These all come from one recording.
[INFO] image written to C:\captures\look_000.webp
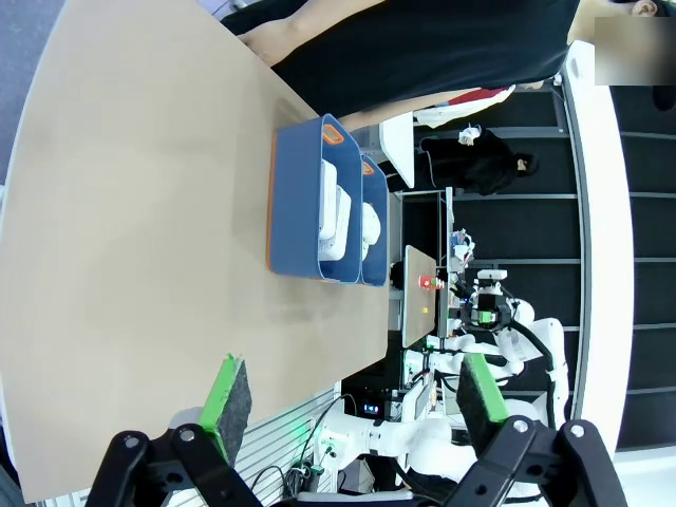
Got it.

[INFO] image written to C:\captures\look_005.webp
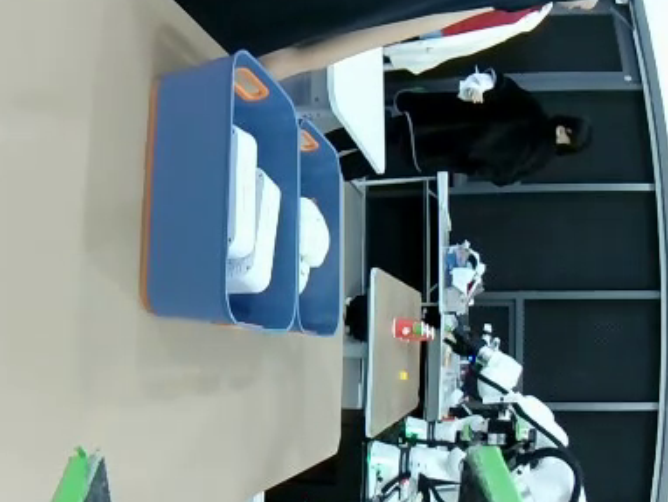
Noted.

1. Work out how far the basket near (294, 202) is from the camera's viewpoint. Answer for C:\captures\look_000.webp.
58.9 cm
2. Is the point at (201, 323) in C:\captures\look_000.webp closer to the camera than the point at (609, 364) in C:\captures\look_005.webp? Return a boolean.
True
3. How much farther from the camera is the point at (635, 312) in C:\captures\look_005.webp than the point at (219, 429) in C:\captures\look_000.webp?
411.9 cm
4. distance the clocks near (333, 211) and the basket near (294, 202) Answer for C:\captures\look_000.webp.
7.8 cm
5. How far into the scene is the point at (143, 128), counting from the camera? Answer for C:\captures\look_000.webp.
36.8 cm
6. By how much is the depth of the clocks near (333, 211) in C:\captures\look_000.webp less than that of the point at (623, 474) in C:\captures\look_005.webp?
339.9 cm
